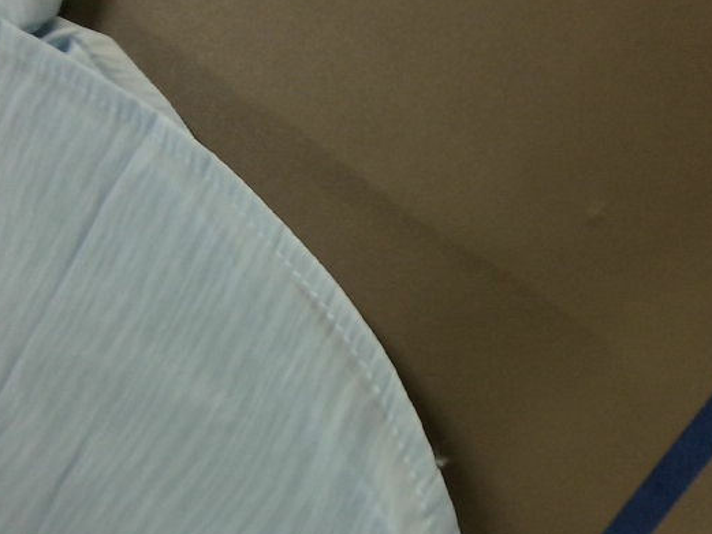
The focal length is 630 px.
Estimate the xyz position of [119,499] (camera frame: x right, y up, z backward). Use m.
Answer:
(-0.069, -0.068, -0.182)

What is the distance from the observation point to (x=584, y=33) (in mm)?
180

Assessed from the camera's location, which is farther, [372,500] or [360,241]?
[360,241]

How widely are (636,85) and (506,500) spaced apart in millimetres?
121

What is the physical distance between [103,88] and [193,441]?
10.9 cm

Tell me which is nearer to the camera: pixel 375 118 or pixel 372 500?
pixel 372 500

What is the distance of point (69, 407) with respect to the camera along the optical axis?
188mm

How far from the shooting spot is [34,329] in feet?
0.629

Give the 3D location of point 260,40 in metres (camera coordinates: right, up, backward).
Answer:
(-0.029, 0.068, -0.192)

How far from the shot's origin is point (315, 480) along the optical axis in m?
0.167

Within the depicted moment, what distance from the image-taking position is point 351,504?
0.162 m

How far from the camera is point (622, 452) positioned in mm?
170

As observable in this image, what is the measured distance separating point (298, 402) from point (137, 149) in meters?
0.090

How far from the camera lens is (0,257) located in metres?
0.195

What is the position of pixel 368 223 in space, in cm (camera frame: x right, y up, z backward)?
(0.4, 1.3, -18.4)

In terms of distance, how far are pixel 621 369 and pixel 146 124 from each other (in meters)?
0.153

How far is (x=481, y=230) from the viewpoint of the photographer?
17.9 cm

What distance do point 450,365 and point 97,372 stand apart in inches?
4.10

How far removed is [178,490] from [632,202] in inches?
5.94

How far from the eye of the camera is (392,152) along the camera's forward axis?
18.4 cm
